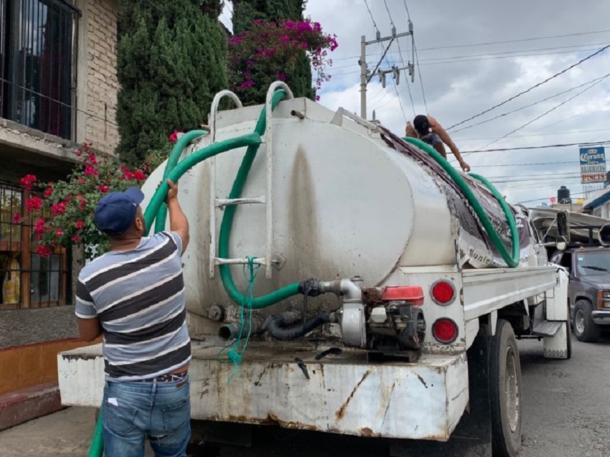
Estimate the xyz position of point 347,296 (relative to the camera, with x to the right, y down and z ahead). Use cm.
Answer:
(22, 36, 301)

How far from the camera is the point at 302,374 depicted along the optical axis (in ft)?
9.76

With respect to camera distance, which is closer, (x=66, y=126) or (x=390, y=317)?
(x=390, y=317)

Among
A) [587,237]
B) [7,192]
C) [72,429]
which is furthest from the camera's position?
[587,237]

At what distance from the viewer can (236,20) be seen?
11466mm

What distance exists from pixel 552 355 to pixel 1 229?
7190mm

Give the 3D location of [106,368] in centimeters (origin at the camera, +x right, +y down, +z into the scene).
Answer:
(-90, 63, 257)

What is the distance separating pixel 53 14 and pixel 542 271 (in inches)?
270

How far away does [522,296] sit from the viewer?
16.2 feet

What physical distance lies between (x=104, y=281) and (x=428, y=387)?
5.08ft

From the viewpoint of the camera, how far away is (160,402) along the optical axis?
2483 millimetres

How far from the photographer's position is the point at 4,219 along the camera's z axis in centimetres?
628

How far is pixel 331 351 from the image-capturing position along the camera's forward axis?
327 cm

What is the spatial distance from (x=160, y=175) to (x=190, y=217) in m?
0.38

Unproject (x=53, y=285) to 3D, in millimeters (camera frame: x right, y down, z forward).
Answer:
(-3096, 700, 7000)

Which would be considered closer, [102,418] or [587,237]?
[102,418]

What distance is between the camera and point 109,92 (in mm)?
8307

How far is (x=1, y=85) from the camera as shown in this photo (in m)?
6.59

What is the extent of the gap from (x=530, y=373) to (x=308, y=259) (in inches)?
218

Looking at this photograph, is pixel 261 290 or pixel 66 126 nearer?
pixel 261 290

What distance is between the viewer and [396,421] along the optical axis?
108 inches

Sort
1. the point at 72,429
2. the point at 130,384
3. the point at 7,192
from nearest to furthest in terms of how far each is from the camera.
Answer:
the point at 130,384
the point at 72,429
the point at 7,192

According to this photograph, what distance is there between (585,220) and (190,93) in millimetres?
11583
